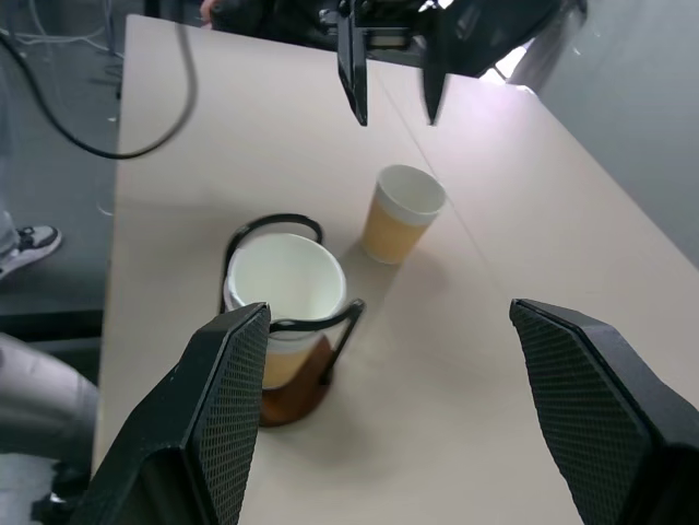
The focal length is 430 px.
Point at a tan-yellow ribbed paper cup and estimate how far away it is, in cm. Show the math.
Pixel: (406, 190)
Endpoints: (376, 259), (420, 170)
Size in the image = sqrt((420 - 376)^2 + (259 - 170)^2) = 99 px
Actual size: about 10.1 cm
Depth = focal length * actual size / size in the image = 430 * 10.1 / 99 = 43.9 cm
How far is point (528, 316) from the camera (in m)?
0.098
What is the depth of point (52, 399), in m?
0.452
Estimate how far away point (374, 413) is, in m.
0.344
